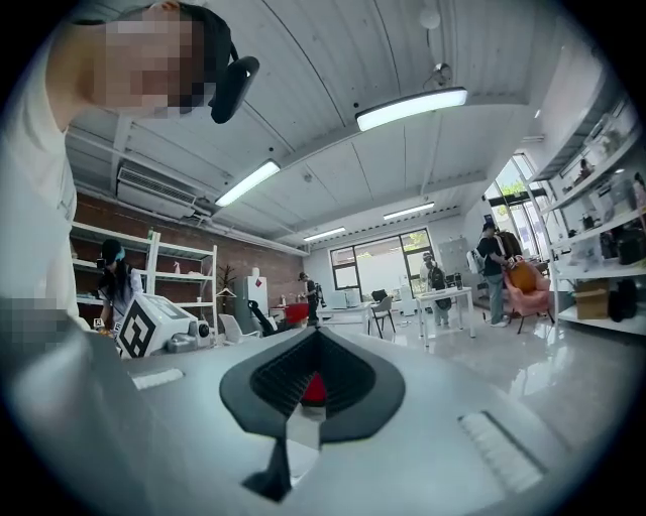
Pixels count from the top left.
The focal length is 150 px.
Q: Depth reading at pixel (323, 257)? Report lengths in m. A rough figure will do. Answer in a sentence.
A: The depth is 5.1 metres.
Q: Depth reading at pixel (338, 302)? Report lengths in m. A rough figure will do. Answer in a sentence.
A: The depth is 2.2 metres.
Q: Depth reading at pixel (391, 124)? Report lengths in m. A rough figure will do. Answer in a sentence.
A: The depth is 1.4 metres.
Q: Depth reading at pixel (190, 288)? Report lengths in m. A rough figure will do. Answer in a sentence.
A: The depth is 2.2 metres.
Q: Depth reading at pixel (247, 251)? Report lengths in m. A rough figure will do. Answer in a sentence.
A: The depth is 3.7 metres.
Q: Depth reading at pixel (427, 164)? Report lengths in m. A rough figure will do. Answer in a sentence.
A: The depth is 2.0 metres.
